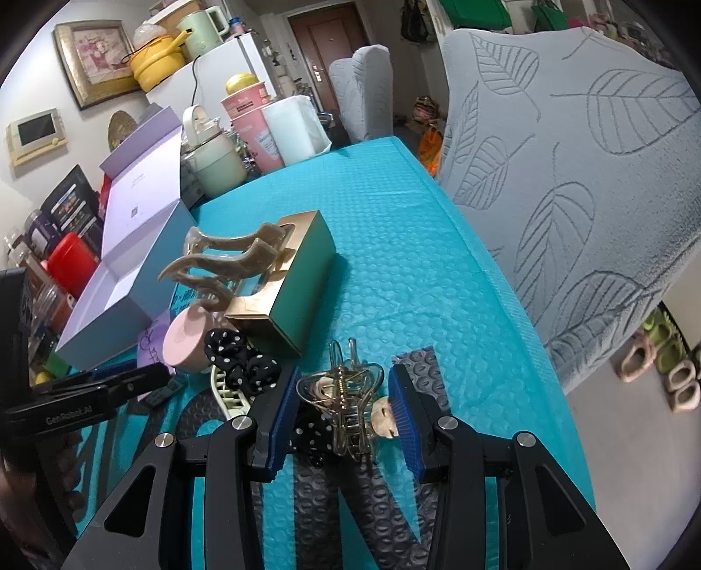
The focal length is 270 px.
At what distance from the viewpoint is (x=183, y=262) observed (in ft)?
0.485

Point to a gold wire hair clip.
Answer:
(346, 395)

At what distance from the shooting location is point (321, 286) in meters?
0.195

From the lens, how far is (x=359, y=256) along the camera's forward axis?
21.1 cm

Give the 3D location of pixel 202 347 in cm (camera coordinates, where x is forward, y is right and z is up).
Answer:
(15.7, -9.3, -3.1)

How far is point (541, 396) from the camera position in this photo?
10.1 cm

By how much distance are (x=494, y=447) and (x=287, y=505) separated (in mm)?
106

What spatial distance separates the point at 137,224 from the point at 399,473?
494 millimetres

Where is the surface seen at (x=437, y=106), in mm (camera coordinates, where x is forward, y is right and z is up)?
(1734, 775, 1611)

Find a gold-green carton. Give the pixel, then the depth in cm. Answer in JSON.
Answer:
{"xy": [294, 281], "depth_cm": 16.1}

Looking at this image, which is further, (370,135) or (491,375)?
(370,135)

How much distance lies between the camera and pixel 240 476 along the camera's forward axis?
0.053m

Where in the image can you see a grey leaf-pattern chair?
(570, 176)

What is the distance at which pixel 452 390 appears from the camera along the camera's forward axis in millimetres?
123

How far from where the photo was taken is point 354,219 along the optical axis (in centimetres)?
24.7

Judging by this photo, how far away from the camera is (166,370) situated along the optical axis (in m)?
0.156

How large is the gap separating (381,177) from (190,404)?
0.964 ft

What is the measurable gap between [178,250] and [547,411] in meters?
0.402

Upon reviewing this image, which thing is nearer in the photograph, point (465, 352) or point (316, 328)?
point (465, 352)

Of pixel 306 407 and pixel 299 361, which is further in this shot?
pixel 299 361
